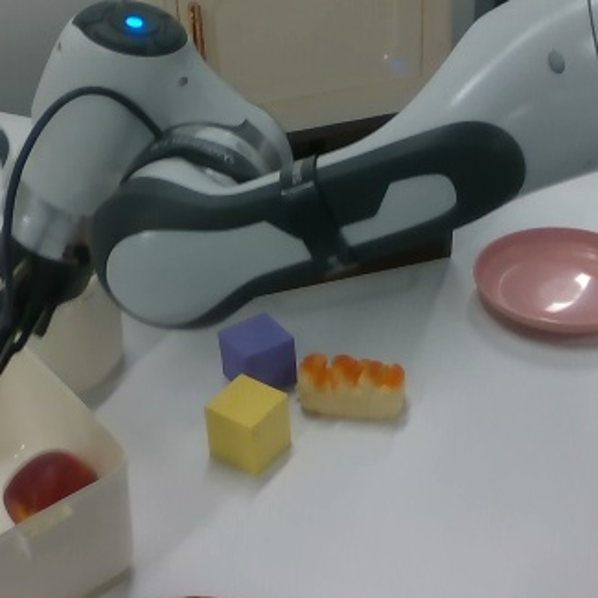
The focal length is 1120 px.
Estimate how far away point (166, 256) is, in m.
0.632
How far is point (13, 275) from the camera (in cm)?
80.5
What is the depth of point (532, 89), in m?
0.581
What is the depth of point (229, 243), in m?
0.626
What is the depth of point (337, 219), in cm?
60.7
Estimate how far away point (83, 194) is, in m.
0.738
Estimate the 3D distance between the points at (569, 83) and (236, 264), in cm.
20.2
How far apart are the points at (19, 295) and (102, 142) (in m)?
0.164
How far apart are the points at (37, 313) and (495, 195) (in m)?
0.387
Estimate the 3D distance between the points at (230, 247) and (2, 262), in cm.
24.4
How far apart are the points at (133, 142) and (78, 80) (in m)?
0.055
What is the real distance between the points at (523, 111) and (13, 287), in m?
0.396
